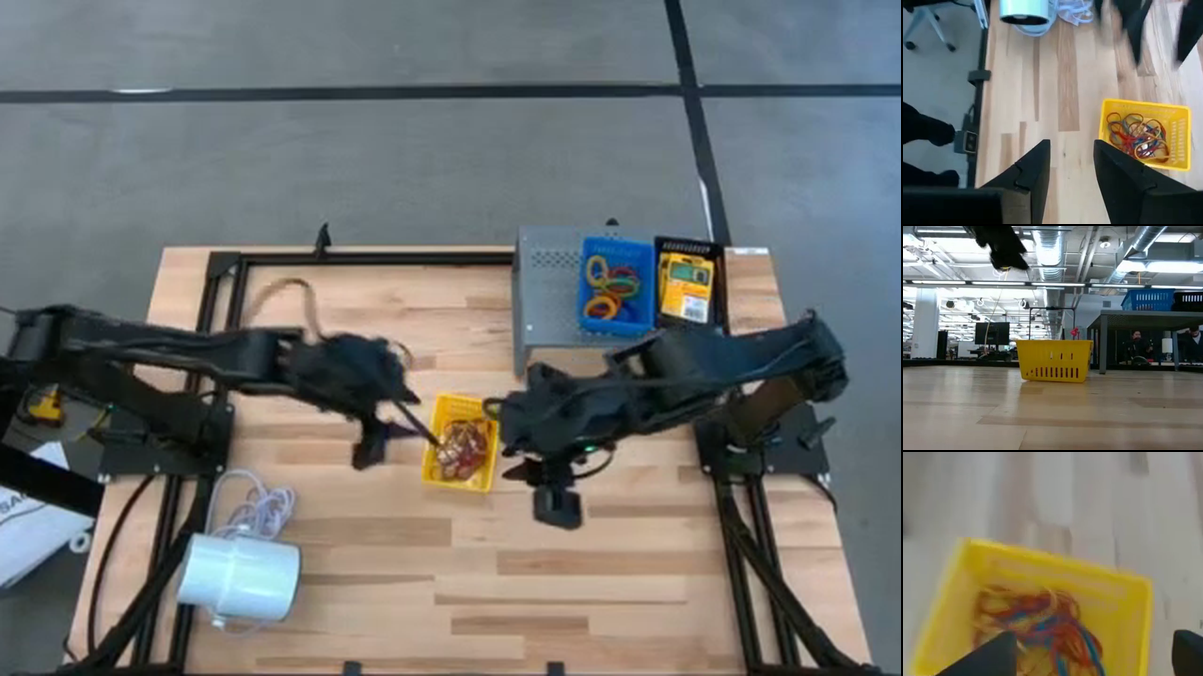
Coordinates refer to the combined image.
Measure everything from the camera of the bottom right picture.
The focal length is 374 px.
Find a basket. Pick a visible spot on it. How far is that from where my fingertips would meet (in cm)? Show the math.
Where the fingertips would meet: at (1099, 646), depth ≈ 11.0 cm
Basket: at (1126, 653), depth ≈ 29.6 cm
Ahead = object depth − fingertip depth = 29.6 − 11.0 = 18.6 cm
Right of the fingertips ≈ 3.9 cm
Down from the fingertips ≈ 3.8 cm
Straight-line distance = √(ahead² + right² + down²) = √(18.6² + 3.9² + 3.8²) = 19.4 cm
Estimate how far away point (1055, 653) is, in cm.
30.3
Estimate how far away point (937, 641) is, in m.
0.259
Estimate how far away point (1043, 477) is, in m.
0.397
